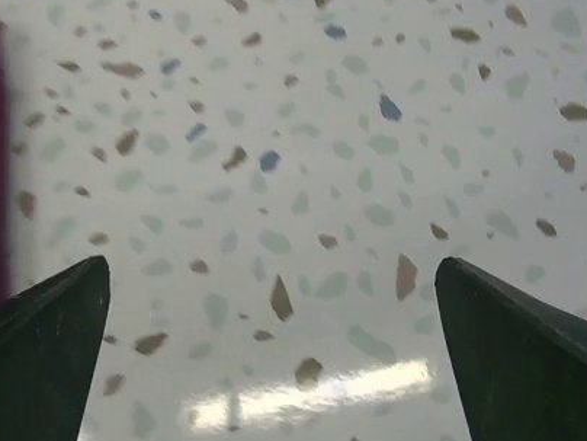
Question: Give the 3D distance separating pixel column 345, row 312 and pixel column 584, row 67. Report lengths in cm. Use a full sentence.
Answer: distance from pixel column 345, row 312 to pixel column 584, row 67 is roughly 24.6 cm

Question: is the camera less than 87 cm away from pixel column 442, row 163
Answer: Yes.

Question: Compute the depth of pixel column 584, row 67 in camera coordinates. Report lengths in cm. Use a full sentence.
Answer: The range from the camera to pixel column 584, row 67 is 40.0 cm.

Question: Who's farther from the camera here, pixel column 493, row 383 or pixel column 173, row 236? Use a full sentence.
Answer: Of pixel column 493, row 383 and pixel column 173, row 236, the camera is farther from pixel column 173, row 236.

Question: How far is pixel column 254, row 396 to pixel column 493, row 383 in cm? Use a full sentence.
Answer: The vector from pixel column 254, row 396 to pixel column 493, row 383 has a length of 21.9 cm.

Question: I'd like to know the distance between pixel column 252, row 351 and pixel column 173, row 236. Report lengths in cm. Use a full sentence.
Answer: distance from pixel column 252, row 351 to pixel column 173, row 236 is roughly 8.6 cm

